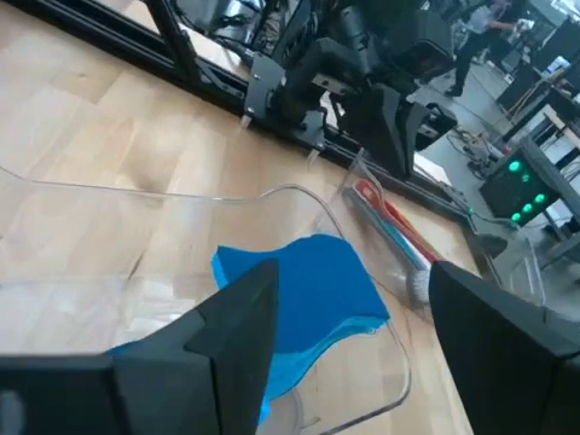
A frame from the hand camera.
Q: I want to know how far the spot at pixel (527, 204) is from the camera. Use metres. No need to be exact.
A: ~2.94 metres
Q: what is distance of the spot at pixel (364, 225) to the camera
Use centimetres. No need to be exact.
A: ~51 centimetres
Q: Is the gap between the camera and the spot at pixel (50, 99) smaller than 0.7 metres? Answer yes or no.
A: Yes
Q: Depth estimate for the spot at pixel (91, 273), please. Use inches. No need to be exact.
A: ~11 inches
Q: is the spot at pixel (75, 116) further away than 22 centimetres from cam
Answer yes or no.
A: Yes
